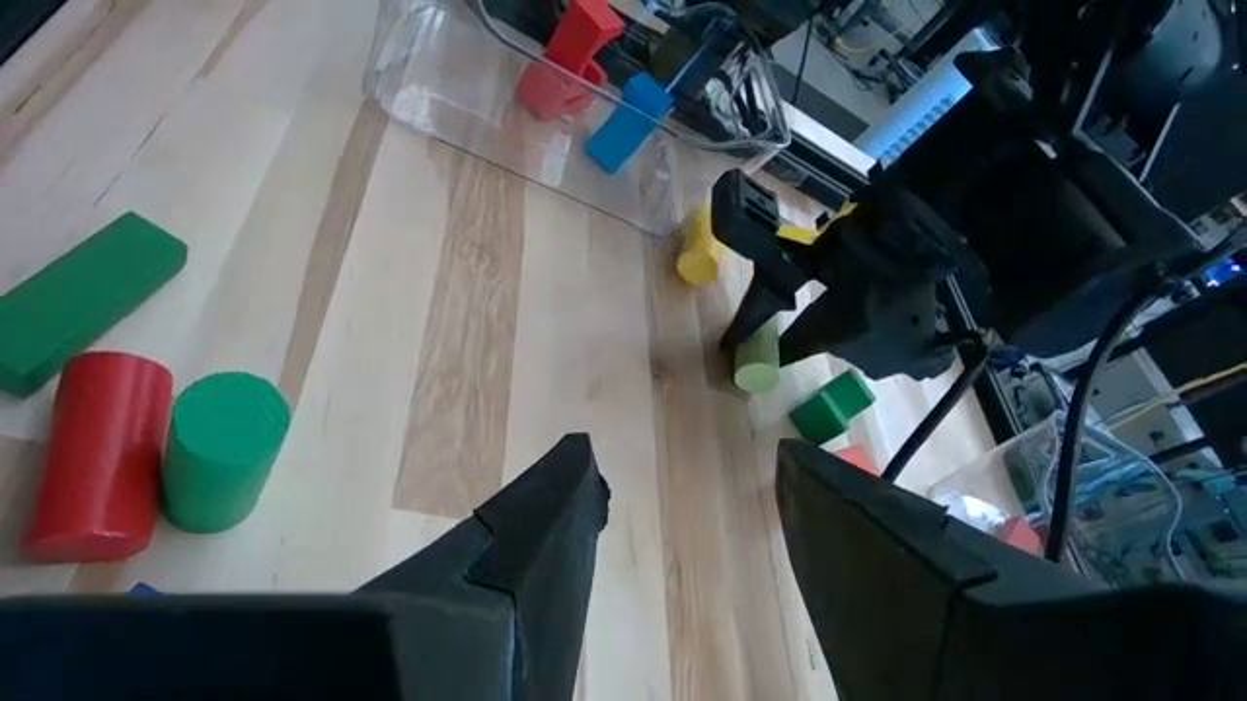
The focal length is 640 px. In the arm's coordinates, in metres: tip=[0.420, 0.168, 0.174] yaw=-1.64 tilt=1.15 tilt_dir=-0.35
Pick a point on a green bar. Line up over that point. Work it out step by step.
Green bar: pixel (80, 295)
Where the gripper would land: (404, 682)
Error right in the image ≈ -0.142 m
Error up in the image ≈ 0.098 m
Image right, in the arm's axes = (cos(yaw), sin(yaw)) = (cos(-1.64), sin(-1.64)) = (-0.069, -0.998)
Image up, in the arm's axes = (-sin(yaw), cos(yaw)) = (0.998, -0.069)
Move = error right × image right + error up × image up = -0.142 × (-0.069, -0.998) + 0.098 × (0.998, -0.069) = (0.108, 0.135) m
Goal = tip + move = (0.420, 0.168) + (0.108, 0.135) = (0.528, 0.303) m
Length of the move = √(0.108² + 0.135²) = 0.173 m
Lined up before moving (within 0.02 m)? 0.173 ≥ 0.02, so no
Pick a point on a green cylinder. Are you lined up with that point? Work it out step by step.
Green cylinder: pixel (230, 409)
Where the gripper would land: (404, 682)
Error right in the image ≈ -0.081 m
Error up in the image ≈ 0.049 m
Image right, in the arm's axes = (cos(yaw), sin(yaw)) = (cos(-1.64), sin(-1.64)) = (-0.069, -0.998)
Image up, in the arm's axes = (-sin(yaw), cos(yaw)) = (0.998, -0.069)
Move = error right × image right + error up × image up = -0.081 × (-0.069, -0.998) + 0.049 × (0.998, -0.069) = (0.054, 0.077) m
Goal = tip + move = (0.420, 0.168) + (0.054, 0.077) = (0.474, 0.245) m
Length of the move = √(0.054² + 0.077²) = 0.094 m
Lined up (within 0.02 m)? 0.094 ≥ 0.02, so no
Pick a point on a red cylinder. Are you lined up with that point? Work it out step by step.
Red cylinder: pixel (92, 522)
Where the gripper would land: (404, 682)
Error right in the image ≈ -0.103 m
Error up in the image ≈ 0.022 m
Image right, in the arm's axes = (cos(yaw), sin(yaw)) = (cos(-1.64), sin(-1.64)) = (-0.069, -0.998)
Image up, in the arm's axes = (-sin(yaw), cos(yaw)) = (0.998, -0.069)
Move = error right × image right + error up × image up = -0.103 × (-0.069, -0.998) + 0.022 × (0.998, -0.069) = (0.029, 0.101) m
Goal = tip + move = (0.420, 0.168) + (0.029, 0.101) = (0.449, 0.269) m
Length of the move = √(0.029² + 0.101²) = 0.105 m
Lined up (within 0.02 m)? 0.105 ≥ 0.02, so no
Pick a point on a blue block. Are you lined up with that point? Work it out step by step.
Blue block: pixel (620, 135)
Where the gripper would land: (404, 682)
Error right in the image ≈ 0.058 m
Error up in the image ≈ 0.356 m
Image right, in the arm's axes = (cos(yaw), sin(yaw)) = (cos(-1.64), sin(-1.64)) = (-0.069, -0.998)
Image up, in the arm's axes = (-sin(yaw), cos(yaw)) = (0.998, -0.069)
Move = error right × image right + error up × image up = 0.058 × (-0.069, -0.998) + 0.356 × (0.998, -0.069) = (0.351, -0.082) m
Goal = tip + move = (0.420, 0.168) + (0.351, -0.082) = (0.771, 0.086) m
Length of the move = √(0.351² + (-0.082)²) = 0.360 m
Lined up (within 0.02 m)? 0.360 ≥ 0.02, so no
